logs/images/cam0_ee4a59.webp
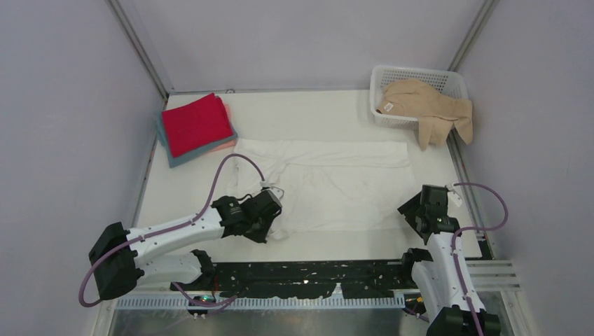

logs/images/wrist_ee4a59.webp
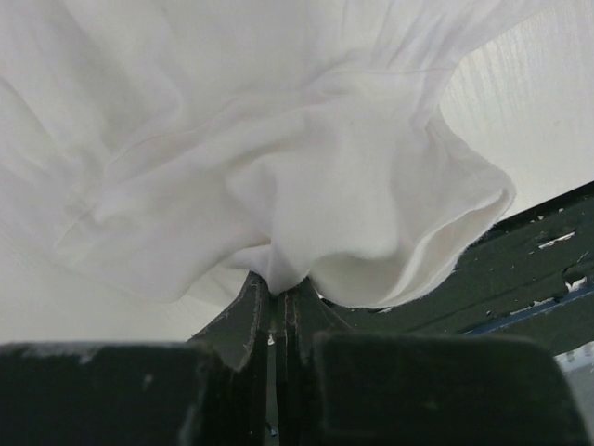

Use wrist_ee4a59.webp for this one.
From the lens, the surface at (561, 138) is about 0.186 meters away.
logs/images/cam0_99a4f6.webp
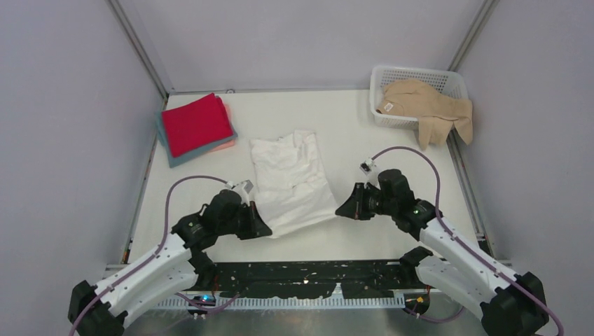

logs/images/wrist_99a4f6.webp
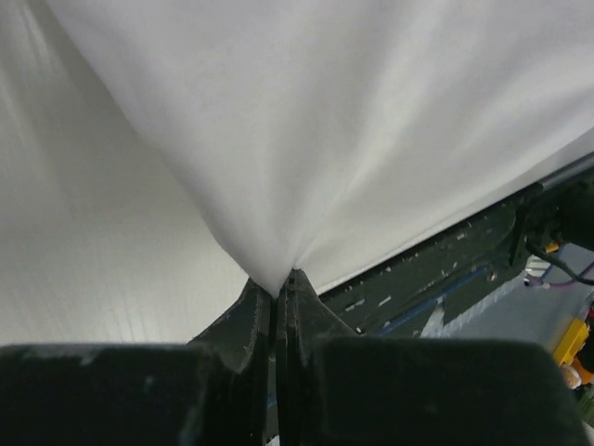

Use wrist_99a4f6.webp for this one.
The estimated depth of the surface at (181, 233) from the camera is 0.182 meters.
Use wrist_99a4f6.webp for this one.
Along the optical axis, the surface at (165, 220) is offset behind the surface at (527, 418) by 0.144 meters.
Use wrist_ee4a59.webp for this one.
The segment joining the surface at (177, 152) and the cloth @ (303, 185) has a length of 0.059 meters.
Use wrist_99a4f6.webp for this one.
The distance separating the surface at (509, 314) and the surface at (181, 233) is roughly 0.464 meters.
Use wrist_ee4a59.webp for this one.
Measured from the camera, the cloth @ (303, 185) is 0.154 meters away.
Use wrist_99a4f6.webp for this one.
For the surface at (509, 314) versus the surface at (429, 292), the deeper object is the surface at (509, 314).
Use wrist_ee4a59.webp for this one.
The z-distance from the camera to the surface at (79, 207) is 0.180 meters.
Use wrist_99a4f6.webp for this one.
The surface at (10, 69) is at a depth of 0.122 meters.
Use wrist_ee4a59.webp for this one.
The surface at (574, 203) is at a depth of 0.205 meters.
